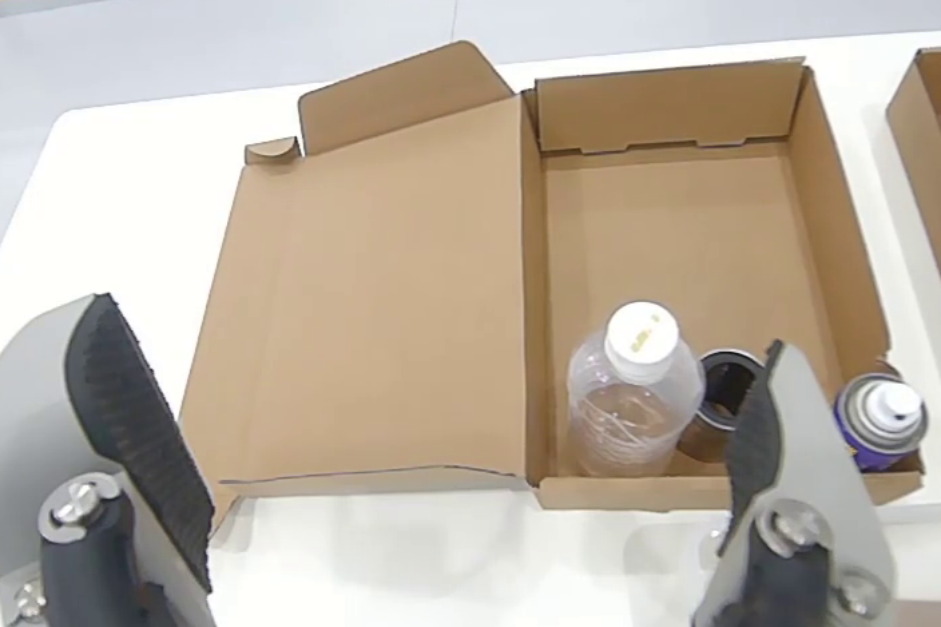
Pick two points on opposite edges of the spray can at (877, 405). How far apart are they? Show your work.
True size ≈ 4.5 cm
Endpoints: (863, 374), (900, 458)
Apparent size = √((900 − 863)² + (458 − 374)²) = 92 px
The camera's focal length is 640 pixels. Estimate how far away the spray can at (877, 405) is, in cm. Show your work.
Distance from the camera = focal length × true size / apparent size = 640 × 4.5 / 92 = 31.3 cm
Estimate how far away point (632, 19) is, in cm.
178.1
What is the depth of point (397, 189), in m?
0.51
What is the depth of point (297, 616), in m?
0.42
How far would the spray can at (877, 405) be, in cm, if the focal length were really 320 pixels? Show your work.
Distance from the camera = focal length × true size / apparent size = 320 × 4.5 / 92 = 15.7 cm
